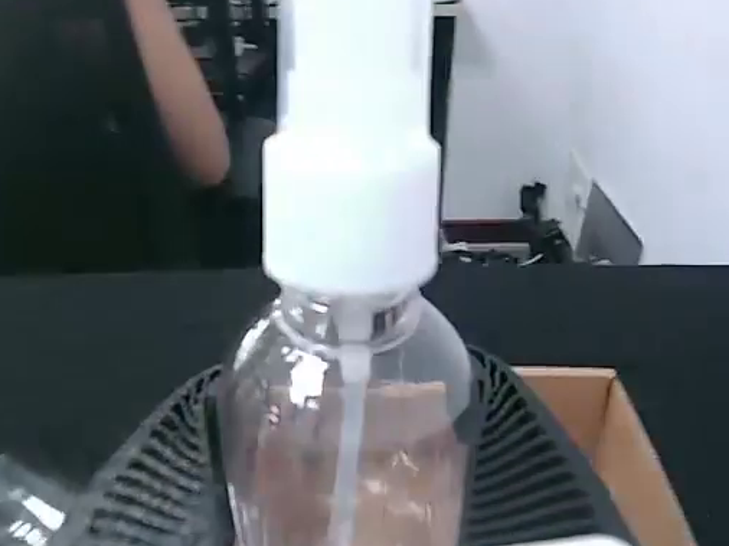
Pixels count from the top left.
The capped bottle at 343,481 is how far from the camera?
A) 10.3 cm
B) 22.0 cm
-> A)
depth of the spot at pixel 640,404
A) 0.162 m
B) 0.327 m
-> B)
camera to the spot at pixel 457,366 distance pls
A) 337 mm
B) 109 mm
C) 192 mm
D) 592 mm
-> B)
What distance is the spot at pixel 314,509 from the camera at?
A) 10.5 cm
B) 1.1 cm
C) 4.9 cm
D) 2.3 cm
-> A)
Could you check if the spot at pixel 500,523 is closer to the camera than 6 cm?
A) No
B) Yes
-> A)
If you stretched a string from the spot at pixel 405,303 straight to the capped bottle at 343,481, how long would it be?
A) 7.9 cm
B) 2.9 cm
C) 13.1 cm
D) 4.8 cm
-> B)
